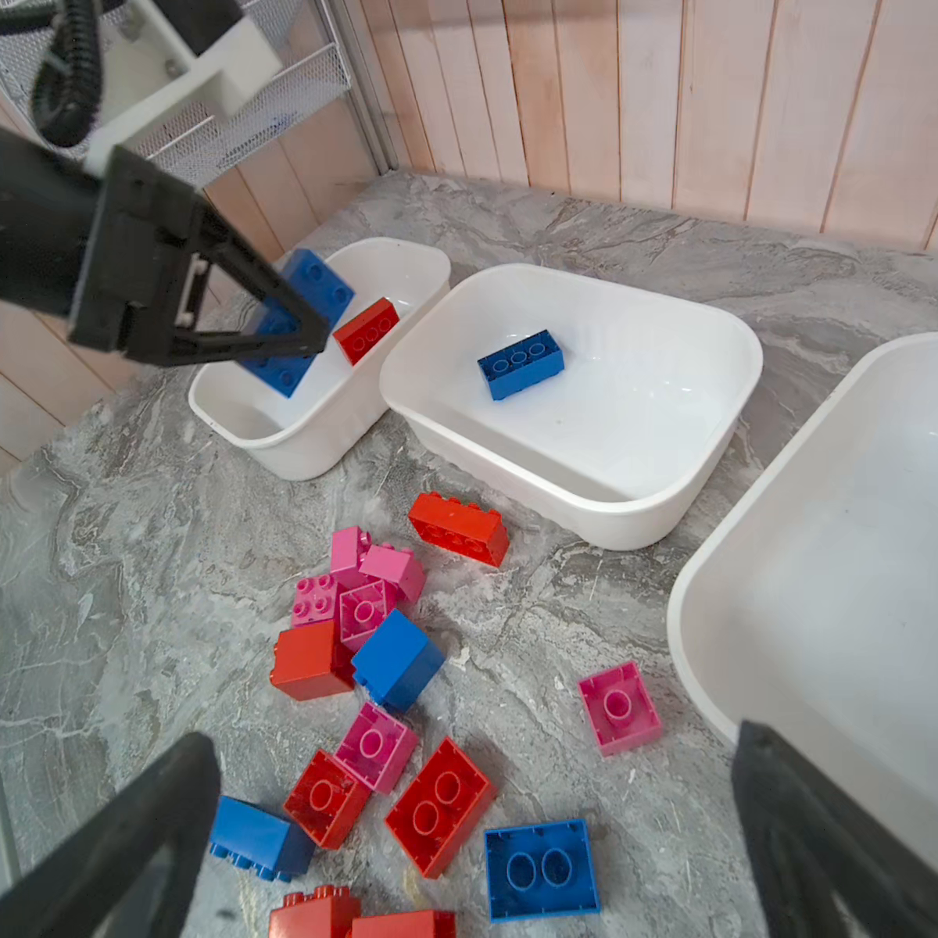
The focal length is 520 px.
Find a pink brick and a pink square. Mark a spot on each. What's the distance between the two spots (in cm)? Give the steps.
Pink brick: pixel (375, 747), depth ≈ 28.9 cm
Pink square: pixel (621, 708), depth ≈ 26.8 cm
Gap in the image plane ≈ 13.2 cm
Depth gap = 28.9 − 26.8 = 2.1 cm
Straight-line distance = √(gap in the image plane² + depth gap²) = √(13.2² + 2.1²) = 13.4 cm
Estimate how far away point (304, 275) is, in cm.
25.6
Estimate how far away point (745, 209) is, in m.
0.514
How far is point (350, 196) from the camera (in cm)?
82.9
